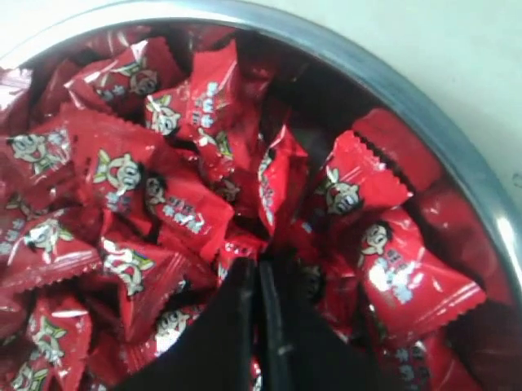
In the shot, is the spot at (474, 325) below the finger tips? Yes.
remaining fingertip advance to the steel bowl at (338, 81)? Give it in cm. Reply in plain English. The forward distance from the fingertips along the approach axis to the steel bowl at (338, 81) is 1.5 cm.
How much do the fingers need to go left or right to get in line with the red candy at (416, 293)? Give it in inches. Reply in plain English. Laterally, the red candy at (416, 293) lies away from the gripper tips by 1.7 in to the right.
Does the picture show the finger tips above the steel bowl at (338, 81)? No.
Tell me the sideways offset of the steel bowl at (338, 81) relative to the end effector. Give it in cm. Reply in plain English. Measured left/right from the fingertips, the steel bowl at (338, 81) sits 2.3 cm to the right.
